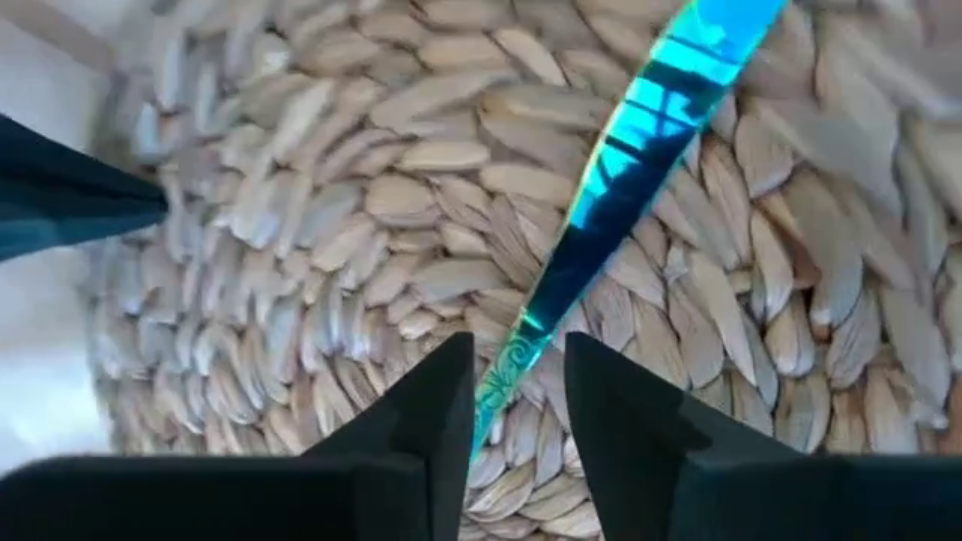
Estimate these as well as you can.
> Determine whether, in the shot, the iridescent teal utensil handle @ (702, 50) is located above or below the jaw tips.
In the shot, the iridescent teal utensil handle @ (702, 50) is above the jaw tips.
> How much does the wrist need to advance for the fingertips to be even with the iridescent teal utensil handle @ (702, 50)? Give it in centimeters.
2.8 centimeters ahead.
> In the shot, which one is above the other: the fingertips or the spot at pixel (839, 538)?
The fingertips appear above the spot at pixel (839, 538) in the shot.
